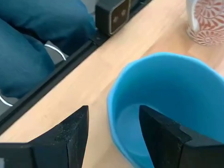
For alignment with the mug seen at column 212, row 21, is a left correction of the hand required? no
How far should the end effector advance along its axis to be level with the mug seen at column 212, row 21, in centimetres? approximately 11.9 centimeters
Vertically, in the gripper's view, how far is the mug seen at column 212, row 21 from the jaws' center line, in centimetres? 6.5 centimeters up
